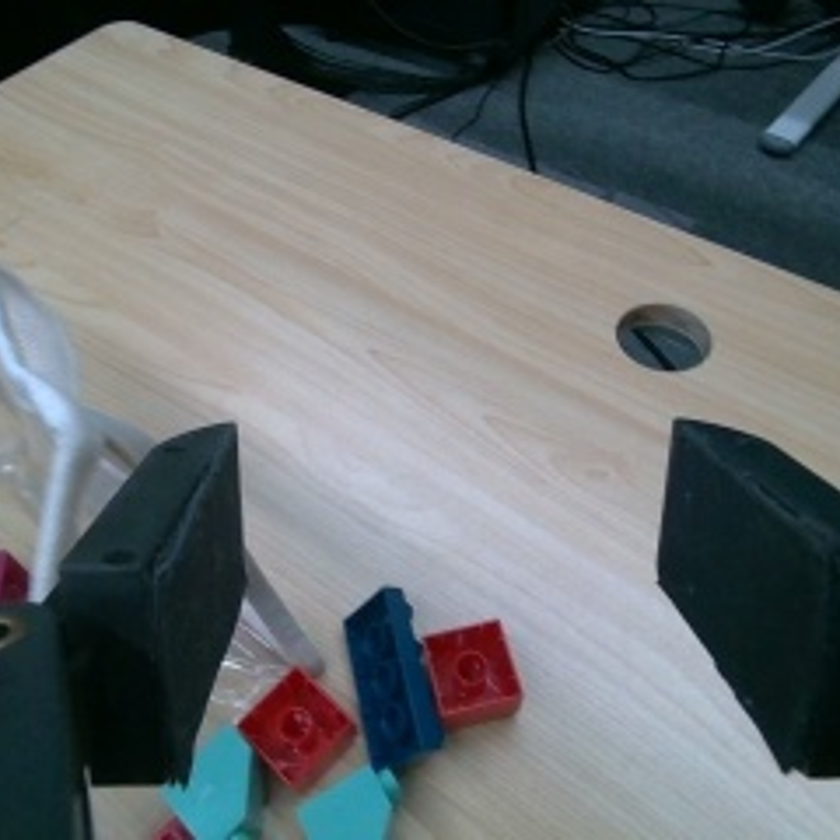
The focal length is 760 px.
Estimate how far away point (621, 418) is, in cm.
37.4
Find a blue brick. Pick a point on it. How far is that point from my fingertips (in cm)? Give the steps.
Where the fingertips would meet: at (447, 465), depth: about 11.2 cm
Blue brick: at (397, 712), depth: about 28.1 cm
Forward = object depth - fingertip depth = 28.1 - 11.2 = 16.9 cm
Right of the fingertips: about -0.5 cm
Down from the fingertips: about 10.2 cm
Straight-line distance = sqrt(forward^2 + right^2 + down^2) = sqrt(16.9^2 + (-0.5)^2 + 10.2^2) = 19.7 cm
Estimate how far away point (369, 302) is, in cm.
43.3
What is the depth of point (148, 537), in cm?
7.3
